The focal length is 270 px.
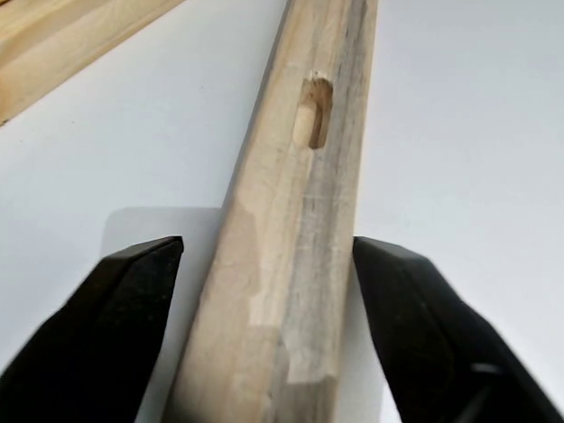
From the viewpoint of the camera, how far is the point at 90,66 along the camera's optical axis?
16.5cm

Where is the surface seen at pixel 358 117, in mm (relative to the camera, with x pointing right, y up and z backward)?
(31, 38, -116)

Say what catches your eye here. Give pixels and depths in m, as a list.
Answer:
- loose leg [291,221]: 0.091 m

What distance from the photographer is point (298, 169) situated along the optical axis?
0.101 meters

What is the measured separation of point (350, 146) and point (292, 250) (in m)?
0.049

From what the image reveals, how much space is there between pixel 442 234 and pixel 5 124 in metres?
0.224

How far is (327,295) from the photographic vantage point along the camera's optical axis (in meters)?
0.082

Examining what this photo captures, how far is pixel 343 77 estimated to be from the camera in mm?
125

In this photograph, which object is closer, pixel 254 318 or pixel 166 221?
pixel 254 318

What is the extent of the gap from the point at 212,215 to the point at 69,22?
133 mm

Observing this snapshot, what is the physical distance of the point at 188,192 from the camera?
0.124m

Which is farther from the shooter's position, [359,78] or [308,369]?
[359,78]

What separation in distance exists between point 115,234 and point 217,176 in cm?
5.0

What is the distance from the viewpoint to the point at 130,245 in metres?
0.112

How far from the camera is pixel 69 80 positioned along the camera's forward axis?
15.9cm

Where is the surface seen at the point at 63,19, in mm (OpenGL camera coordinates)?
(-113, 100, -144)

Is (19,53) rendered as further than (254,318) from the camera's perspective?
Yes

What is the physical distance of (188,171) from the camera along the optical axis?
129 mm
